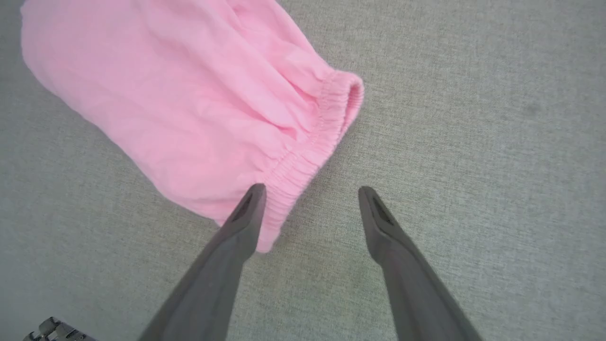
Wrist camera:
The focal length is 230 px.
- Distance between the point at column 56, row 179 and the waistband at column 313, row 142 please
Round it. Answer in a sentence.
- The distance separating the point at column 56, row 179 and the waistband at column 313, row 142 is roughly 20cm.
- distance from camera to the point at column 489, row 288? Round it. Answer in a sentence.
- From the look of it, the point at column 489, row 288 is 12cm from the camera.
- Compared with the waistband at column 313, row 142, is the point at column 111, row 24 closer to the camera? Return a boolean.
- False
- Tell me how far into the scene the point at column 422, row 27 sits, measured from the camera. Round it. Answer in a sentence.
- The distance between the lens and the point at column 422, row 27 is 16cm.
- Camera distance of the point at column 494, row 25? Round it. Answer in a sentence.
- In this image, the depth of the point at column 494, row 25 is roughly 15cm.
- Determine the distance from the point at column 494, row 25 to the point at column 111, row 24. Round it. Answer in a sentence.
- The point at column 111, row 24 lies at a distance from the point at column 494, row 25 of about 28cm.
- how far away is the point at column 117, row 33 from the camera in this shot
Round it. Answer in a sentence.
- From the look of it, the point at column 117, row 33 is 18cm from the camera.
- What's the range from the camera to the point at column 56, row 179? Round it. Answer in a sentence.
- The point at column 56, row 179 has a depth from the camera of 17cm.
